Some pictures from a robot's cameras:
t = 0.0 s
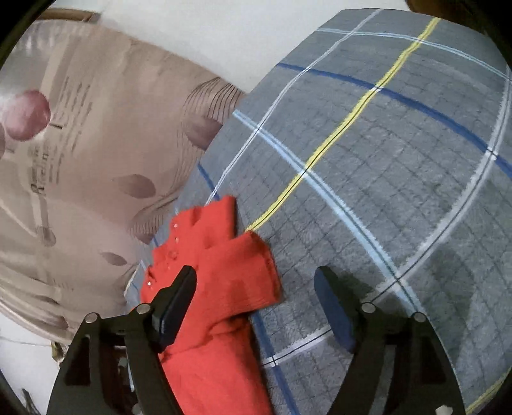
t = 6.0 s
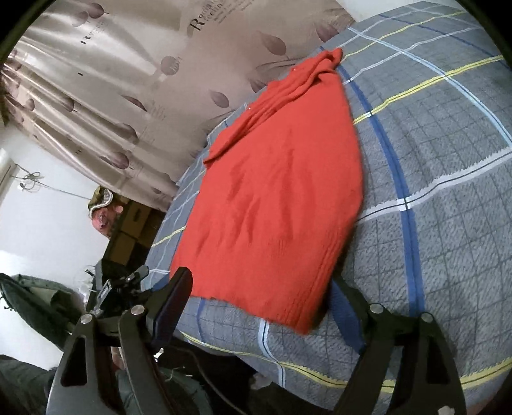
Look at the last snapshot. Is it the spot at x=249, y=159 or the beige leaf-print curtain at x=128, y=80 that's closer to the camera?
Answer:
The spot at x=249, y=159
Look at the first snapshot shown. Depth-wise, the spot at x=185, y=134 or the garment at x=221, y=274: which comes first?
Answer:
The garment at x=221, y=274
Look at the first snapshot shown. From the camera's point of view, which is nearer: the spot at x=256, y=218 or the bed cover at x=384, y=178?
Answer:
The bed cover at x=384, y=178
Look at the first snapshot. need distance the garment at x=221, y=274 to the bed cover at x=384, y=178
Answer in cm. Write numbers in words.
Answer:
Fifteen centimetres
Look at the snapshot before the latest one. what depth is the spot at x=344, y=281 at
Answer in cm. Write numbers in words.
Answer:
Eleven centimetres
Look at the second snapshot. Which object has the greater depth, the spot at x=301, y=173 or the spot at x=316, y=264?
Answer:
The spot at x=301, y=173
